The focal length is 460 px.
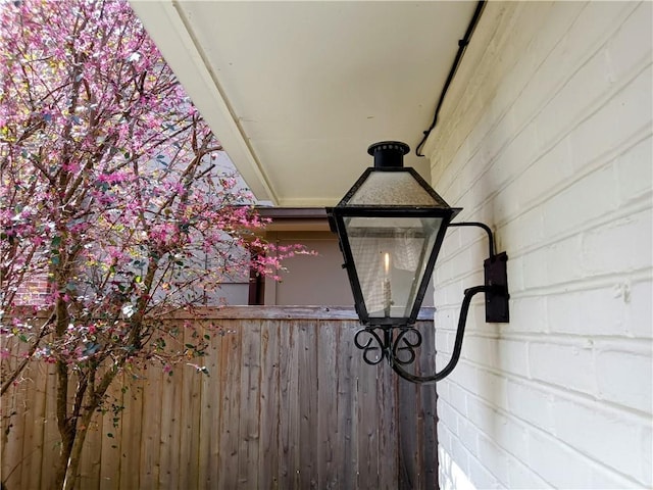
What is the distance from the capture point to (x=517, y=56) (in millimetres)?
1051

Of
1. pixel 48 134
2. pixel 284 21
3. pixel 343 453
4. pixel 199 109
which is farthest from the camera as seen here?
pixel 343 453

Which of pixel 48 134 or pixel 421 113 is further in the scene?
pixel 48 134

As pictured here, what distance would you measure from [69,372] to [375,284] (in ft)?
7.80

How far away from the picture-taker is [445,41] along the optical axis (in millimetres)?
1239

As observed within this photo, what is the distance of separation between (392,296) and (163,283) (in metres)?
2.05

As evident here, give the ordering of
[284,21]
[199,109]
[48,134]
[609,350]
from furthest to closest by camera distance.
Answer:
[48,134], [199,109], [284,21], [609,350]

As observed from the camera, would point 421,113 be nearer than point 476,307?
No

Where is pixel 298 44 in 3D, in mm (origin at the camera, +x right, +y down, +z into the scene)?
(-78, -554, 1263)

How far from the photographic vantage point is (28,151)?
2324 millimetres

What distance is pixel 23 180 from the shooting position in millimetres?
2484

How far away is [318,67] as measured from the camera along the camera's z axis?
54.3 inches

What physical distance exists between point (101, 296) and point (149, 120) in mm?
1110

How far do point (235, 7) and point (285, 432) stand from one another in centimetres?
253

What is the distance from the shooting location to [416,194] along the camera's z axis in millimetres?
1169

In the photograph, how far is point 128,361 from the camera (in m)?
2.73

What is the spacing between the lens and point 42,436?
9.62 ft

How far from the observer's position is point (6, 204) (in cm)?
238

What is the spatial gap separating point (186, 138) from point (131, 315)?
4.22 feet

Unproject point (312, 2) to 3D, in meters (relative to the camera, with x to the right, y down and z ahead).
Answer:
(-0.03, -0.58, 1.09)

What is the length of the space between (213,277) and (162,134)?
1.00m

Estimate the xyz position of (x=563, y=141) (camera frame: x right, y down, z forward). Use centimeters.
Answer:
(43, -19, 82)

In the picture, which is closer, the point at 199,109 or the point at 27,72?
the point at 199,109
